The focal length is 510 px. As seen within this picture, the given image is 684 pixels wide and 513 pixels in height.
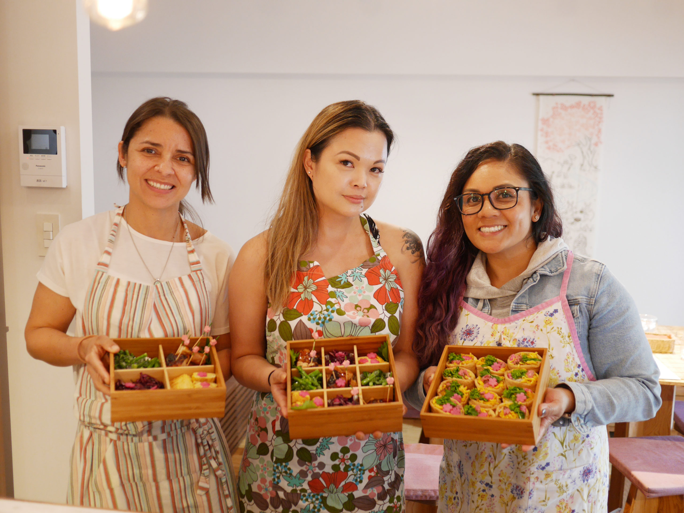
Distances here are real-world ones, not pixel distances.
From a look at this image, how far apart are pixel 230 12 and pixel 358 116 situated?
373 centimetres

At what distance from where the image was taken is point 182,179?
1.53 m

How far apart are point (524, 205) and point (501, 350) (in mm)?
423

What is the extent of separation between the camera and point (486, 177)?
147cm

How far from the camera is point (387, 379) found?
4.03 ft

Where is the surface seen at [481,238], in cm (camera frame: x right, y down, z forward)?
(40, -5, 147)

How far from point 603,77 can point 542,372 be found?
14.5 ft

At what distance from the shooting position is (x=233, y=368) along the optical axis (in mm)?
1597

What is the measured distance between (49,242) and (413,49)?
3.70 metres

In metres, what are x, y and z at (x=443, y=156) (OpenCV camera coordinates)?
(0.99, -0.97, 4.91)

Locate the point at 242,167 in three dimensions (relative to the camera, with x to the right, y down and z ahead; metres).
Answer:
(-0.97, -0.87, 4.96)

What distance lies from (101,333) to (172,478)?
0.48 metres

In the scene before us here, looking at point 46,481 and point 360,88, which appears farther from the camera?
point 360,88

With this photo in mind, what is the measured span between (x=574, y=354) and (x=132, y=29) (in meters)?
4.80

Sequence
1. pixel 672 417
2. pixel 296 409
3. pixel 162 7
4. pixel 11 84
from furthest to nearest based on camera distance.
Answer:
pixel 162 7, pixel 672 417, pixel 11 84, pixel 296 409

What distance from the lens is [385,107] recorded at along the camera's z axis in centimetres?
484

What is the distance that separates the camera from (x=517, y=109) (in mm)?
4789

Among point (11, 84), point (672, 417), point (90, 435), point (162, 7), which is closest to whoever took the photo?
point (90, 435)

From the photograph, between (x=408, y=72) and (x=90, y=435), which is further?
(x=408, y=72)

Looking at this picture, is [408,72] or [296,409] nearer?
[296,409]

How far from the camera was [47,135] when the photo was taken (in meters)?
1.93

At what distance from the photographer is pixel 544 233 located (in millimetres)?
1522

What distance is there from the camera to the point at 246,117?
193 inches
